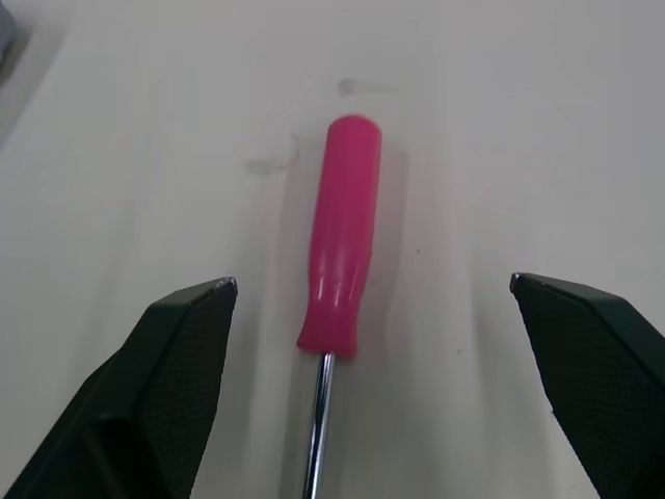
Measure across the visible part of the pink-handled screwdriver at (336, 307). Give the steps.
True size ≈ 1.5 cm
Endpoints: (308, 304), (358, 310)
Apparent size = √((358 − 308)² + (310 − 304)²) = 50 px
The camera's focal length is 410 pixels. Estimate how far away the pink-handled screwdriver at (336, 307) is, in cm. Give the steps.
Depth = focal length × true size / apparent size = 410 × 1.5 / 50 = 12.3 cm
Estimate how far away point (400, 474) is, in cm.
11.2
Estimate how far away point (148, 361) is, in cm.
6.2
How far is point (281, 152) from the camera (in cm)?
16.2
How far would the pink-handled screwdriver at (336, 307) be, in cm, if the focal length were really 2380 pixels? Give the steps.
Depth = focal length × true size / apparent size = 2380 × 1.5 / 50 = 71.4 cm
